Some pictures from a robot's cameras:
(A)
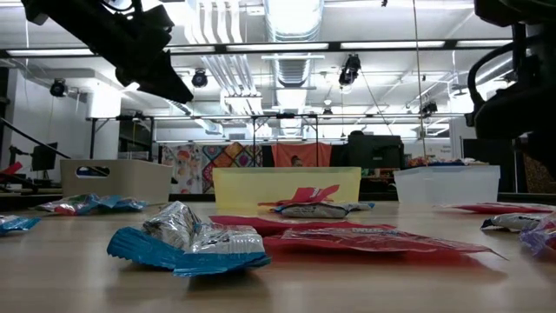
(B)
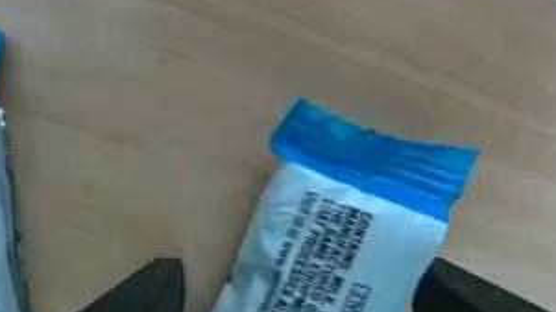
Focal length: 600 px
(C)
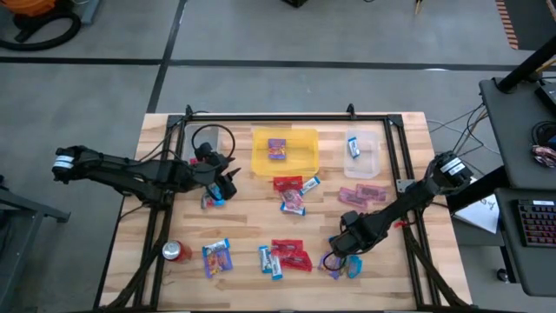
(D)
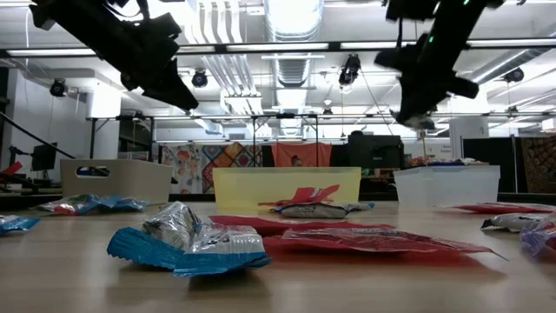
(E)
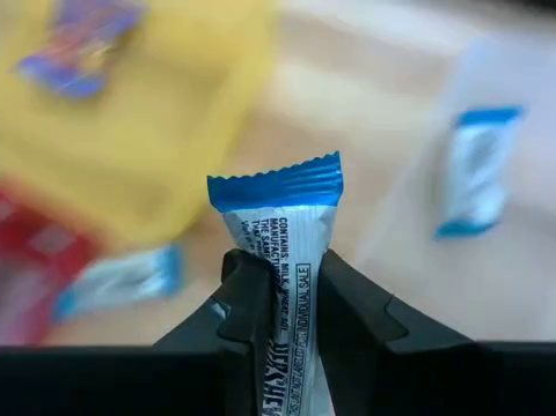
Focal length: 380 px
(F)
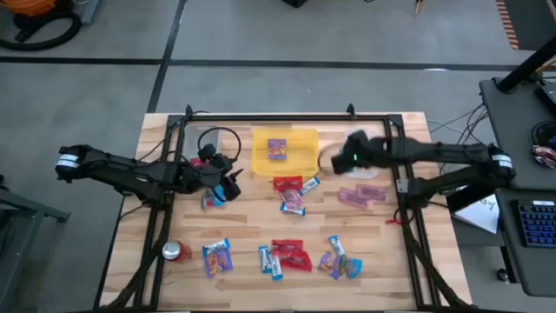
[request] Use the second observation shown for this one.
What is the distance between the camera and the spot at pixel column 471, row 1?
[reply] 9.6 cm
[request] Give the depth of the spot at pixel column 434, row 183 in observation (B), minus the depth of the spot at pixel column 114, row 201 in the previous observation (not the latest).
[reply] -18.3 cm
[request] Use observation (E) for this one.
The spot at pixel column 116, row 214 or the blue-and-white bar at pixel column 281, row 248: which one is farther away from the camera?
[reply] the spot at pixel column 116, row 214
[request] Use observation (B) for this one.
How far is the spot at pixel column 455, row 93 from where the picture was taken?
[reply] 10.1 cm
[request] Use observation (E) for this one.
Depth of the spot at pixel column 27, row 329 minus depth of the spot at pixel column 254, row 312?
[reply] 18.3 cm
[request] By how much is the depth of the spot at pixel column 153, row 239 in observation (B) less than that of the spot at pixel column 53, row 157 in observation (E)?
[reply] 18.3 cm
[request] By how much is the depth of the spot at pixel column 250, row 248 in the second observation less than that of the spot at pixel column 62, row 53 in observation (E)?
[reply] 19.2 cm
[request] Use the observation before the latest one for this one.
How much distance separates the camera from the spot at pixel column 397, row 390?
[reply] 5.8 cm
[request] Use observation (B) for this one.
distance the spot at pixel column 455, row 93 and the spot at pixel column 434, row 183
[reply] 1.7 cm
